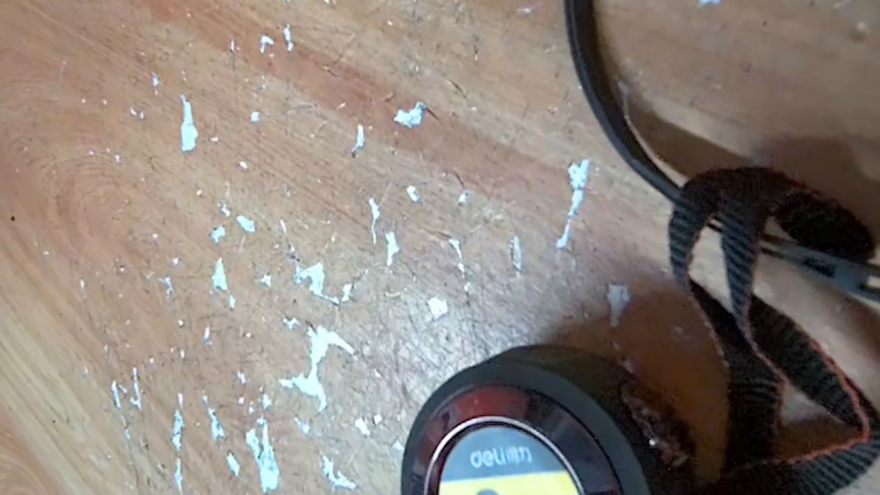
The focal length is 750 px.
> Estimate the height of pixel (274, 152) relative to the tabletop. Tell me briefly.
Its height is 0.0cm.
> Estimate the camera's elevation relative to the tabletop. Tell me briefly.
It's 16.6cm up.
